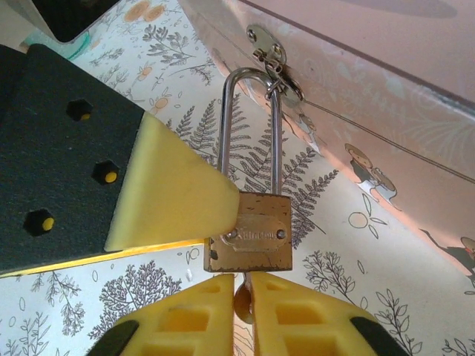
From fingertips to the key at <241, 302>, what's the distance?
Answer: 0.4 cm
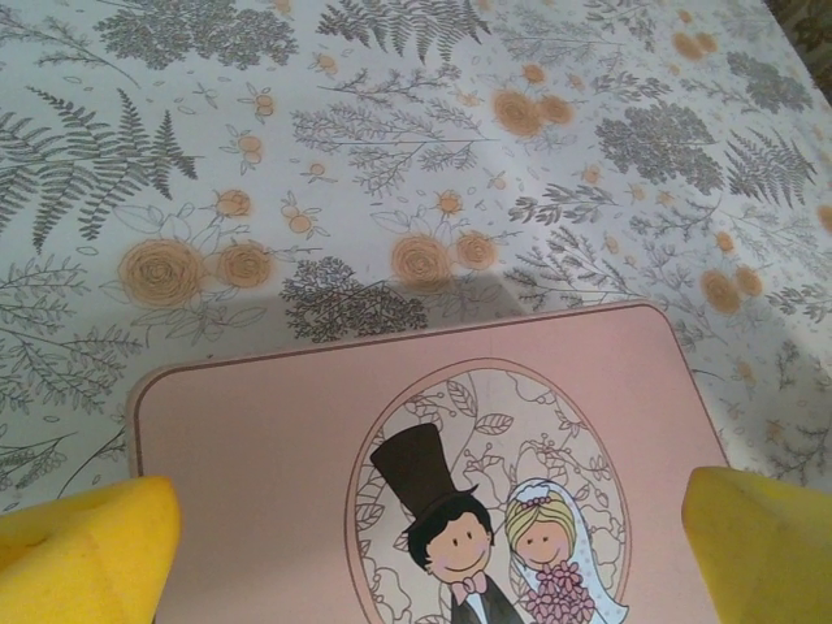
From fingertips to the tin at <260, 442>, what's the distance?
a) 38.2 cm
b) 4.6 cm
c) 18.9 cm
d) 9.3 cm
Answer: d
